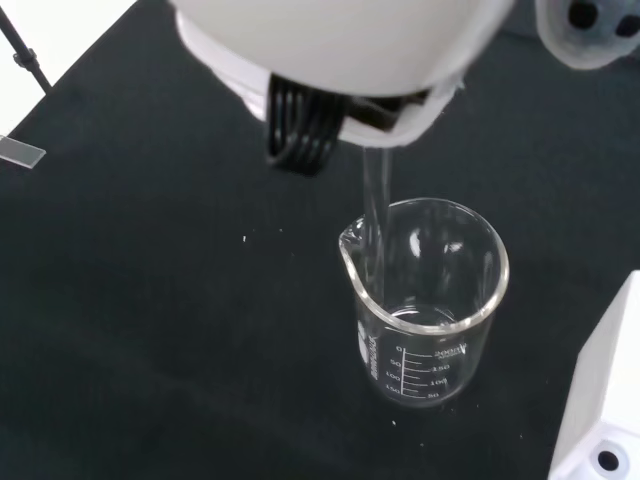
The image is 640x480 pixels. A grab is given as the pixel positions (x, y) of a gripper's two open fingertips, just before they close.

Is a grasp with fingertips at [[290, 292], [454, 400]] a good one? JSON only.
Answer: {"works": false, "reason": "slips"}

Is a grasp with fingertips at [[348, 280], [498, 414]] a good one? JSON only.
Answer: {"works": false, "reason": "finger_hits_object"}

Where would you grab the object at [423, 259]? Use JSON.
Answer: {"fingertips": [[323, 284], [518, 304]]}

